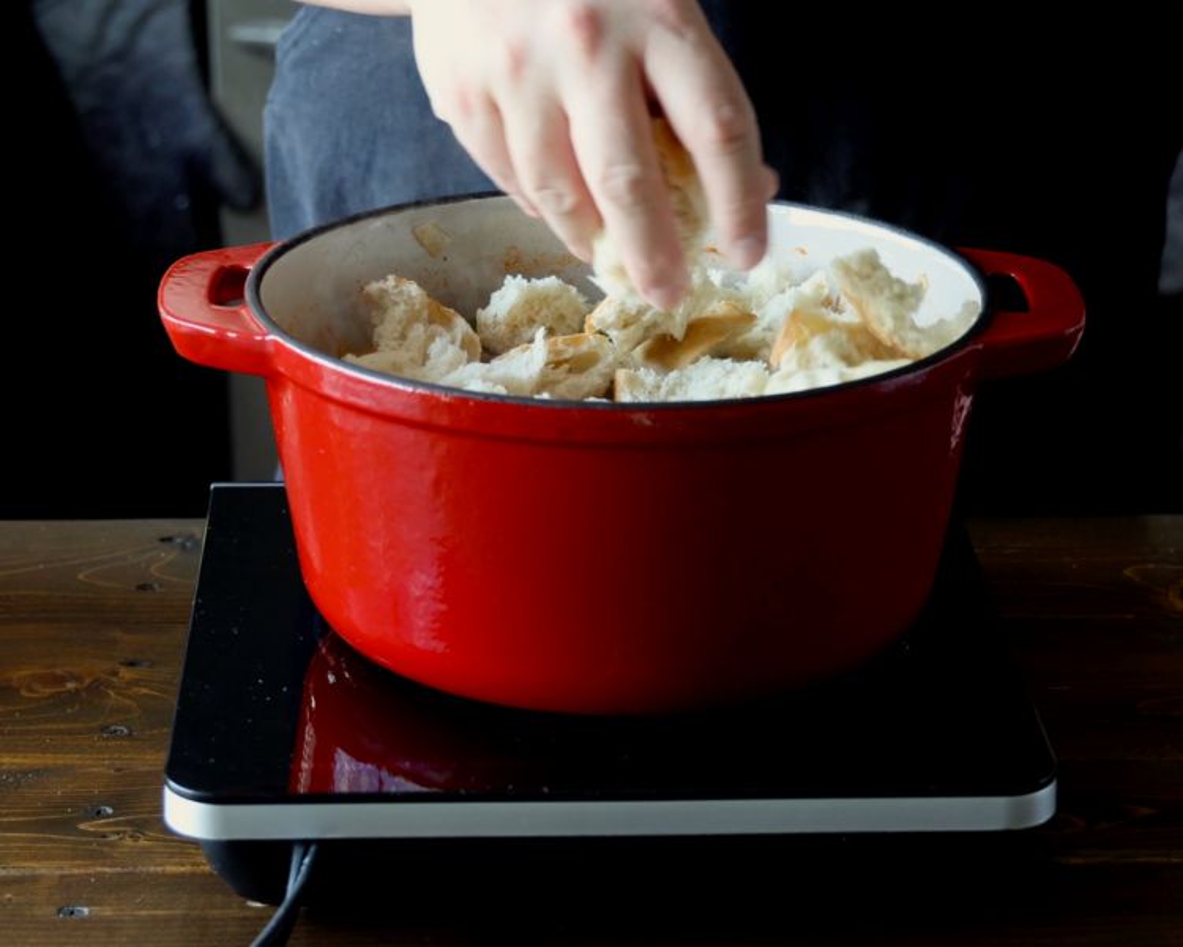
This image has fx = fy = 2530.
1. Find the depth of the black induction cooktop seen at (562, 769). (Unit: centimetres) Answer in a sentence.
It's 84.0 cm away.
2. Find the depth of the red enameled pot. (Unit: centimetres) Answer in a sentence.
It's 80.4 cm away.
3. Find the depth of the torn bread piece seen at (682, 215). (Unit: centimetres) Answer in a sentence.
It's 83.1 cm away.
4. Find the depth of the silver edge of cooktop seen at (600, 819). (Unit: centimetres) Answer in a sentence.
It's 82.5 cm away.
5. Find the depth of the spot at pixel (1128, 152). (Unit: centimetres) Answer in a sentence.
It's 123.1 cm away.
